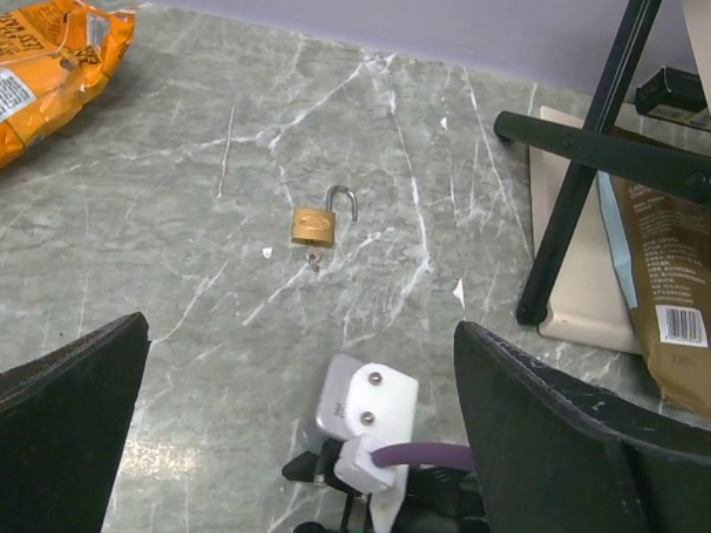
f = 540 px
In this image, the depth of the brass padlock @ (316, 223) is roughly 0.474 meters.
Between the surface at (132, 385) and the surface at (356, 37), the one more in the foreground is the surface at (132, 385).
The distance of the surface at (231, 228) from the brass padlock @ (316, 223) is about 0.074 meters.
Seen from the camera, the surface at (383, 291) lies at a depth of 0.474 meters.
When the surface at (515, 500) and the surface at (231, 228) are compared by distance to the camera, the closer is the surface at (515, 500).
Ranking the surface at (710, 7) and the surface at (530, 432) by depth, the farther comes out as the surface at (710, 7).
